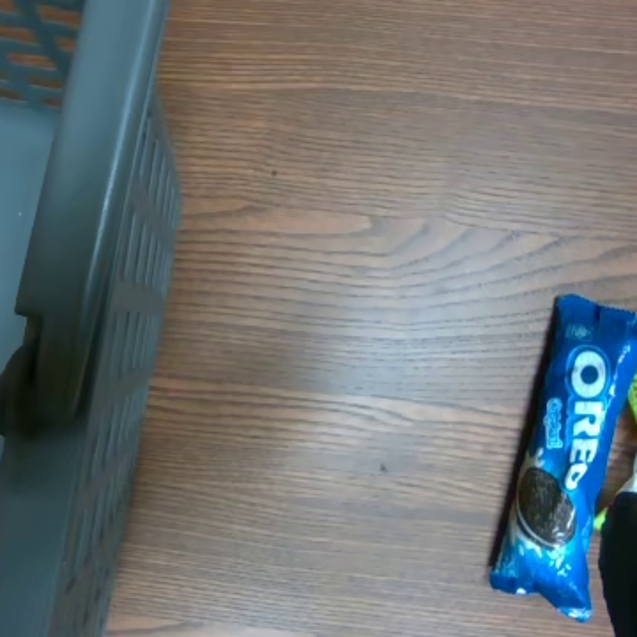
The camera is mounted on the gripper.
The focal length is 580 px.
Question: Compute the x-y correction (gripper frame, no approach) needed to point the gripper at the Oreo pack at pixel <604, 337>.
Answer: Right by 199 millimetres and down by 98 millimetres.

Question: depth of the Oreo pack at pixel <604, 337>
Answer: Around 364 millimetres.

